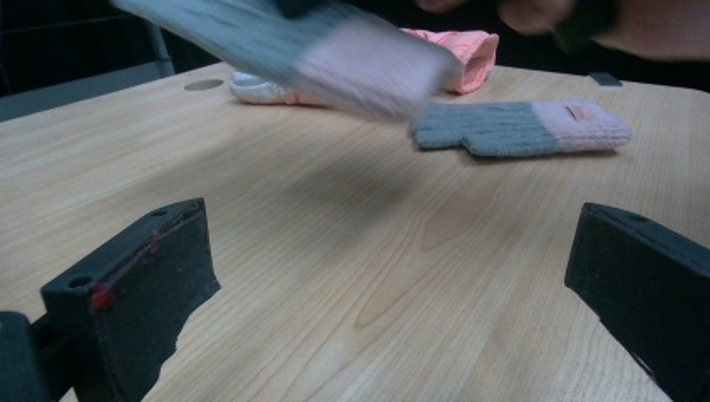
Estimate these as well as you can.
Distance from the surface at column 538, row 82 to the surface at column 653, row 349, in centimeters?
41.8

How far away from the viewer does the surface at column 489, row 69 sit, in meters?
0.422

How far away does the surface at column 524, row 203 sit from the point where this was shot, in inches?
8.8

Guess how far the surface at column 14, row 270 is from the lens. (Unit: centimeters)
19.5

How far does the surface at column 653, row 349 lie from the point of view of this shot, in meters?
0.065

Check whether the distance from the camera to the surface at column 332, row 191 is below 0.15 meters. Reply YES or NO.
NO

